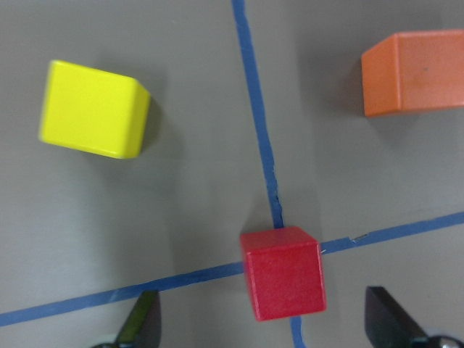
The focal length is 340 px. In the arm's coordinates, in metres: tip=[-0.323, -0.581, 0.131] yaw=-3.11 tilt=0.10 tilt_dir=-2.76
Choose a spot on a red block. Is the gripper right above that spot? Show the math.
Red block: at (283, 273)
Spot straight below the gripper: (240, 247)
Offset right in the picture ≈ 0.029 m
Offset up in the picture ≈ -0.015 m
Picture right, in the arm's axes = (cos(yaw), sin(yaw)) = (cos(-3.11), sin(-3.11)) = (-1.000, -0.032)
Picture up, in the arm's axes = (-sin(yaw), cos(yaw)) = (0.032, -1.000)
Move = offset right · picture right + offset up · picture up = 0.029 · (-1.000, -0.032) + (-0.015) · (0.032, -1.000) = (-0.029, 0.014) m
Goal = tip + move = (-0.323, -0.581) + (-0.029, 0.014) = (-0.352, -0.567) m
Length of the move = √((-0.029)² + 0.014²) = 0.032 m
Lined up (within 0.02 m)? 0.032 ≥ 0.02, so no
